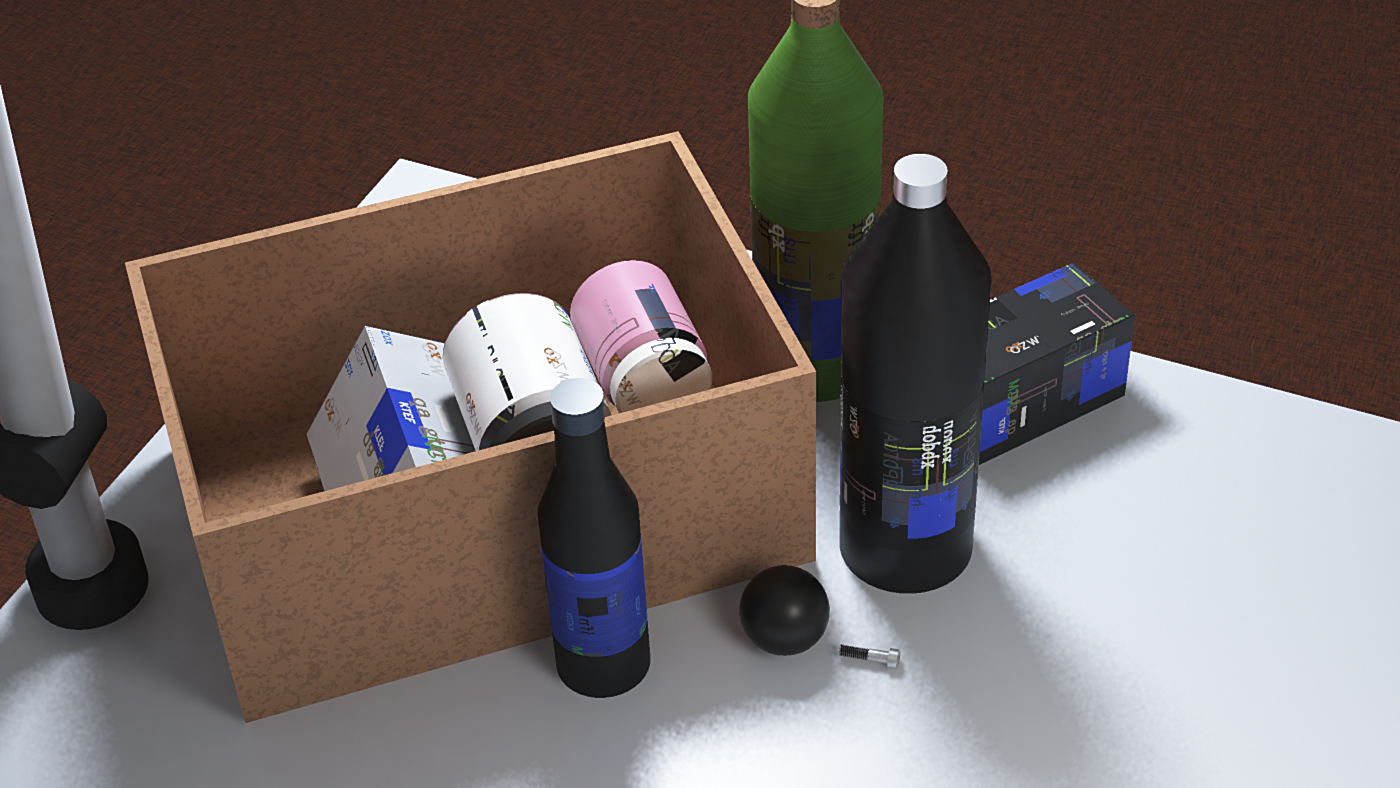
Looking through the camera, the bottle located at (813,176) is about 1.45 m away.
By my estimate, the spot at pixel (652,154) is 1.53 m from the camera.
The depth of the bolt located at (872,655) is 1.40 m.
Weighing the spot at pixel (265,588) against the spot at pixel (486,225) for camera distance, the nearer is the spot at pixel (265,588).
Seen from the camera, the spot at pixel (475,428) lies at a depth of 1.39 m.
The spot at pixel (820,511) has a depth from the camera of 1.51 m.
Going straight from the bolt located at (872,655) to the bottle located at (813,176) covers 0.31 m.
In this image, the spot at pixel (1242,219) is behind the spot at pixel (1146,632) by roughly 1.37 m.
